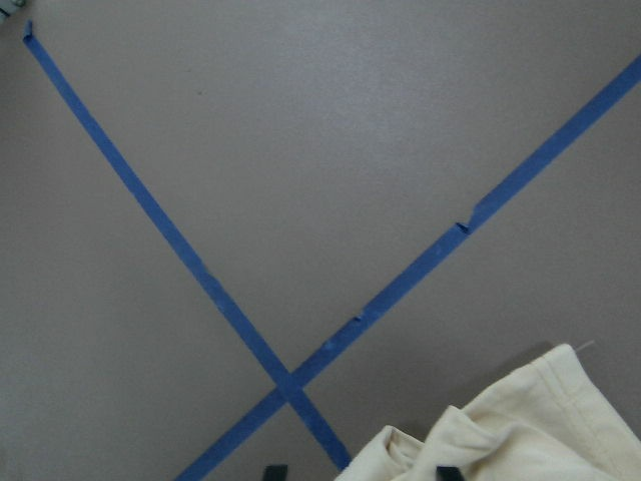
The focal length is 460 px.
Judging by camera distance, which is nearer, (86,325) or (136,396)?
(136,396)

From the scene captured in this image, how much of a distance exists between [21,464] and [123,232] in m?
0.155

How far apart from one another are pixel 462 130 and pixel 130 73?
0.237m

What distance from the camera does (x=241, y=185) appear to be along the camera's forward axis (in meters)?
0.288

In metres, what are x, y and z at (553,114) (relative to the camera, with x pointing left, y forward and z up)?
(-0.123, 0.247, 0.066)

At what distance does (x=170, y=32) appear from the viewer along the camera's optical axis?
33.3 centimetres

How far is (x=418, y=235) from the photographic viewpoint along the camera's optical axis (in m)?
0.251

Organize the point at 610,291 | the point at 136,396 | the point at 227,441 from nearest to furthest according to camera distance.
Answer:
the point at 610,291, the point at 227,441, the point at 136,396

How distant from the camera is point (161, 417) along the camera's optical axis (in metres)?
0.267

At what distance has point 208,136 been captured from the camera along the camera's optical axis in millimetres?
304

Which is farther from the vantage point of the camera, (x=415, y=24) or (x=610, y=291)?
(x=415, y=24)

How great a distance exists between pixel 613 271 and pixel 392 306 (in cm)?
10.8

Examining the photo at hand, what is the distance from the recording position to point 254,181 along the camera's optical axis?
0.940 ft

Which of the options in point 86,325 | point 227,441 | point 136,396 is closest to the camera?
point 227,441

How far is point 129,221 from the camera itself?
0.305 meters

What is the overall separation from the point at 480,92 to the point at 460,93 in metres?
0.011

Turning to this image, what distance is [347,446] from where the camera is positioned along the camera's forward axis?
0.775ft

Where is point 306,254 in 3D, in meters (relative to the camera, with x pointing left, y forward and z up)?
(0.009, 0.266, -0.009)

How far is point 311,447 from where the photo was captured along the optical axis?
9.47 inches

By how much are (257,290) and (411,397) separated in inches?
4.04

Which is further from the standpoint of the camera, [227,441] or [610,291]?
[227,441]

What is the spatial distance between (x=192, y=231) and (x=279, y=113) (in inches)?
3.64

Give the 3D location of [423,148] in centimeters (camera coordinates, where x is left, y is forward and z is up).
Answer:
(-5.7, 26.2, 5.1)
